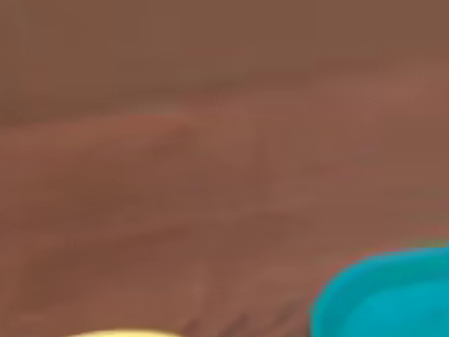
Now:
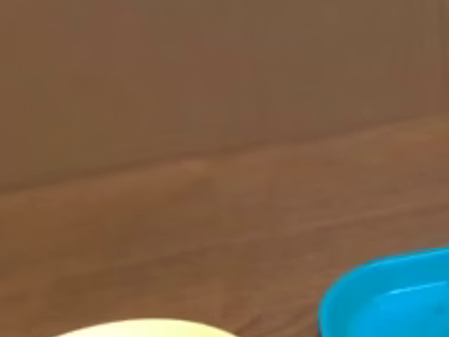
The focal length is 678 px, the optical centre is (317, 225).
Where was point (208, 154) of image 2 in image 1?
[185, 97]
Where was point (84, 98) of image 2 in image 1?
[45, 36]
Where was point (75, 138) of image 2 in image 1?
[38, 78]
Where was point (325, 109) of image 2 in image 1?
[311, 50]
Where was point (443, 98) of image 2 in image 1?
[438, 40]
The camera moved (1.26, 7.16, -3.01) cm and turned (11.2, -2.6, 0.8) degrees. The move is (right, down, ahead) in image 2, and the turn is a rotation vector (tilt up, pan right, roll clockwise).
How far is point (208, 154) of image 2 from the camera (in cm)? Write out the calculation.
In image 1: (185, 97)
Lens distortion: small
Corrected for the turn = (185, 97) rotated by (-11.2, 2.6, -0.8) degrees = (218, 233)
Shift in y = 233 - 154 = 79 px
Pixels from centre = 233 - 225 = 8 px
Depth = (focal length · move down - pixels from centre · move ahead) / shift = (678 · 7.16 - 8 · (-3.01)) / 79 = (4854.48 - (-24.08)) / 79 = 4878.56 / 79 = 61.8 cm
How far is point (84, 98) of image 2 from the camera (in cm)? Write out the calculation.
In image 1: (45, 36)
Lens distortion: small
Corrected for the turn = (45, 36) rotated by (-11.2, 2.6, -0.8) degrees = (87, 178)
Shift in y = 178 - 98 = 80 px
Pixels from centre = 178 - 225 = -47 px
Depth = (focal length · move down - pixels from centre · move ahead) / shift = (678 · 7.16 - (-47) · (-3.01)) / 80 = (4854.48 - 141.47) / 80 = 4713.01 / 80 = 58.9 cm
